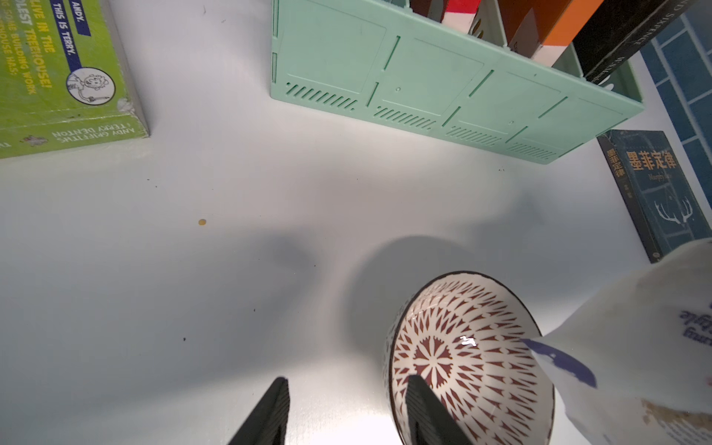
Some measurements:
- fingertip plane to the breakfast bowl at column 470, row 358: 69 mm
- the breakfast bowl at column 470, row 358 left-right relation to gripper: right
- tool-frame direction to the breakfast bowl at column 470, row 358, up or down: down
